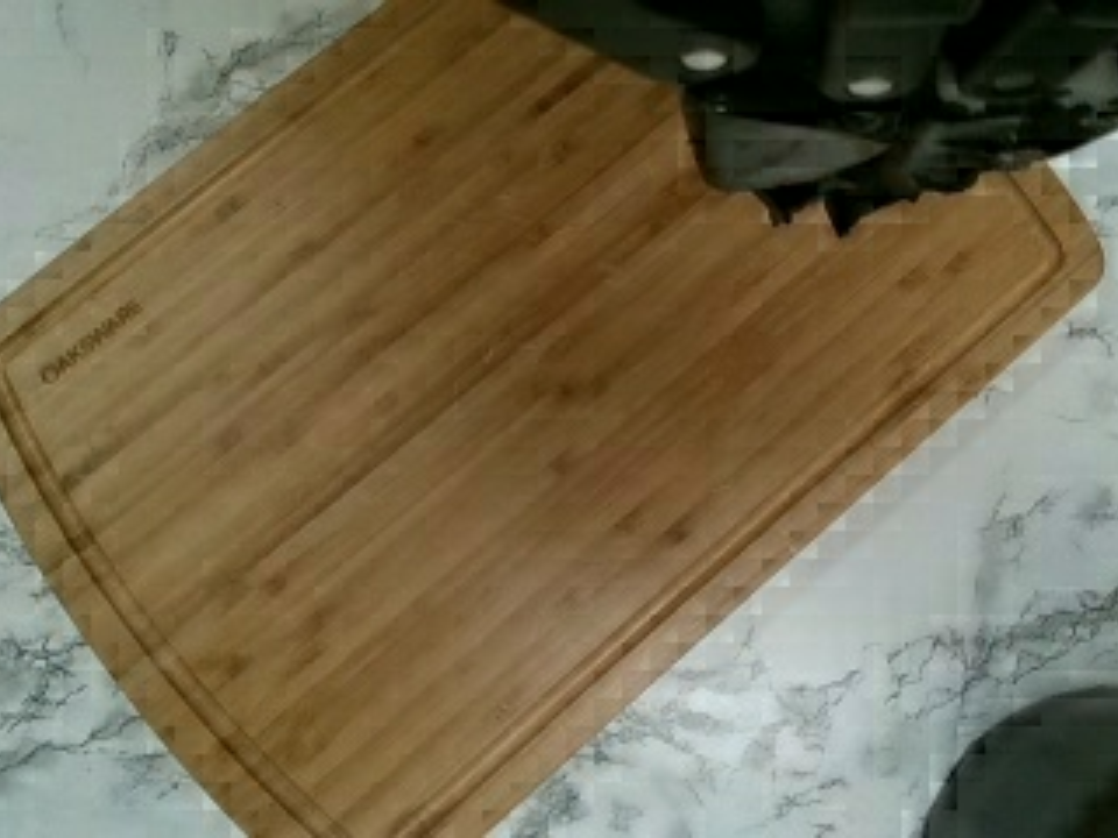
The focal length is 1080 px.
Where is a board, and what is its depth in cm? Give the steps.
Location: (445, 455)
Opposite edges: (274, 88), (736, 603)
Size in the image = sqrt((736 - 274)^2 + (603 - 88)^2) = 692 px
True size ≈ 29.4 cm
Depth = focal length * true size / size in the image = 1080 * 29.4 / 692 = 45.9 cm
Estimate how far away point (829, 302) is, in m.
0.440
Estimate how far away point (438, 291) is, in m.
0.446
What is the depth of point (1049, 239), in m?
0.443
